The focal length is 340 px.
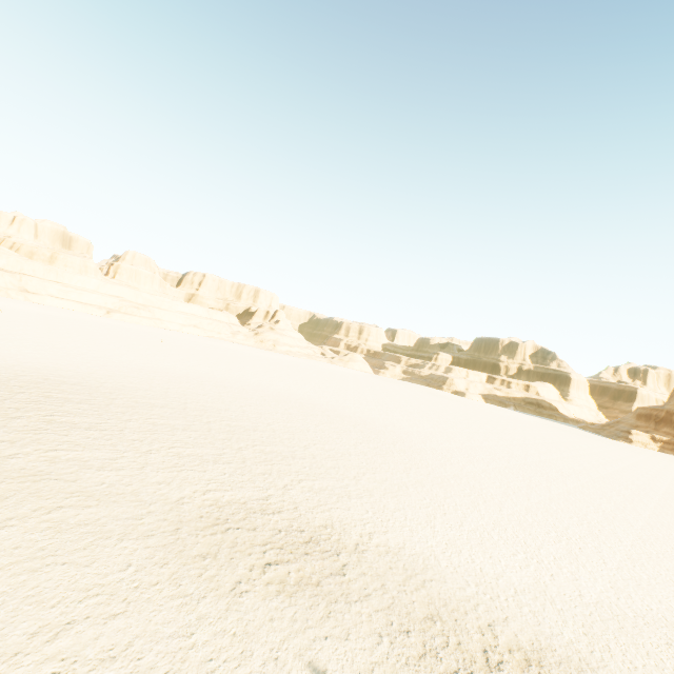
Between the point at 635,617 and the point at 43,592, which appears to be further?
the point at 635,617

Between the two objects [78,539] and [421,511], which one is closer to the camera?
[78,539]

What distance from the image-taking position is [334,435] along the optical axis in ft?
69.1

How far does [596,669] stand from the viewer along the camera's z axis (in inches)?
279

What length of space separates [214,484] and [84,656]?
612cm

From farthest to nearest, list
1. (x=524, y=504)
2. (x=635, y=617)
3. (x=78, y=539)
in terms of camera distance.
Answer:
(x=524, y=504)
(x=635, y=617)
(x=78, y=539)

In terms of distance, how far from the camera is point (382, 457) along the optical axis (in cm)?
1877

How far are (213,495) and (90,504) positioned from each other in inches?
124

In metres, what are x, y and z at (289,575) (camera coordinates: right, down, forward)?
(-1.09, 5.45, 7.70)

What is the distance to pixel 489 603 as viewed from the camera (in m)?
8.37

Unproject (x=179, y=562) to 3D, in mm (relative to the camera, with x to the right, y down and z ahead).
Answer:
(-3405, 4886, 7289)

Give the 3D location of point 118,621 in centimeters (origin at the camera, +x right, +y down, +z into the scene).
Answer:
(-366, 476, 564)

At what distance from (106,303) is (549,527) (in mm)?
88886

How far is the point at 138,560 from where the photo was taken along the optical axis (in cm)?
707

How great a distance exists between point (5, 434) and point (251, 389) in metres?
19.5

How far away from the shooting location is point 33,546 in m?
6.80

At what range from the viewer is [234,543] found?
8352 millimetres

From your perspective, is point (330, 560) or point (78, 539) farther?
point (330, 560)

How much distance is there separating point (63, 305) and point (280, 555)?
83807 mm

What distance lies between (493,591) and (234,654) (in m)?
6.90

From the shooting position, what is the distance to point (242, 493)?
11.0 meters

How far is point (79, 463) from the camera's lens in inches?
410

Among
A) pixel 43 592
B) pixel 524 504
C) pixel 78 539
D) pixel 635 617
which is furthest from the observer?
pixel 524 504
